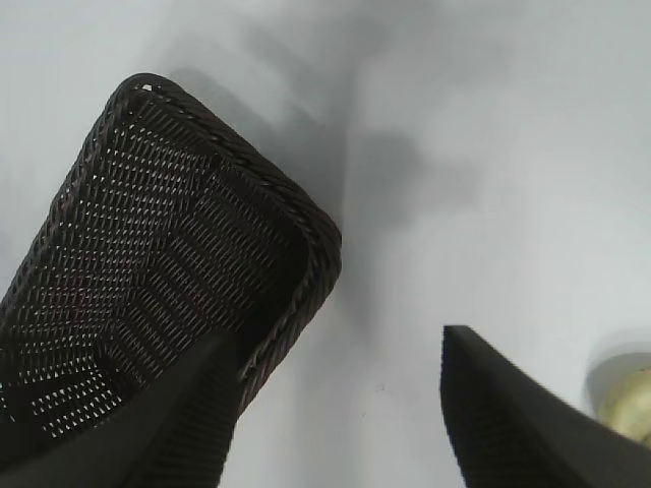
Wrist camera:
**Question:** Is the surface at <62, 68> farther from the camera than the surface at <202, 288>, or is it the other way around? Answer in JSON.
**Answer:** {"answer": "surface at <62, 68>"}

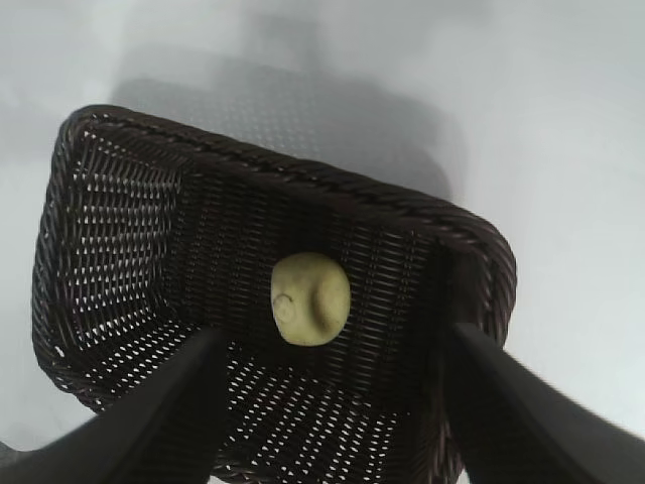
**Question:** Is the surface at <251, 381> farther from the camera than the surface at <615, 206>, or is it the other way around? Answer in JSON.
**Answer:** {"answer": "surface at <251, 381>"}

